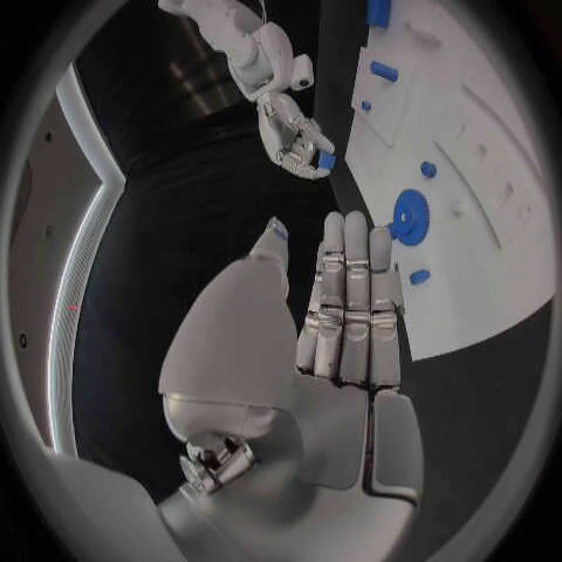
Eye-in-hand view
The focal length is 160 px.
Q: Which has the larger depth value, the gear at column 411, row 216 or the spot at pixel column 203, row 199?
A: The spot at pixel column 203, row 199.
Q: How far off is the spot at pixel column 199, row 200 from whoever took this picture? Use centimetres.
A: 84.2 centimetres.
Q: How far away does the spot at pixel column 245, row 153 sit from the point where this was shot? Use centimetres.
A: 102.0 centimetres.
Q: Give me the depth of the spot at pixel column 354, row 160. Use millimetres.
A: 304 millimetres.
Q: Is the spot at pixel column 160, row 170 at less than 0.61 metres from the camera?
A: Nope.
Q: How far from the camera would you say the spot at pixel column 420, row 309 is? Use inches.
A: 6.5 inches.
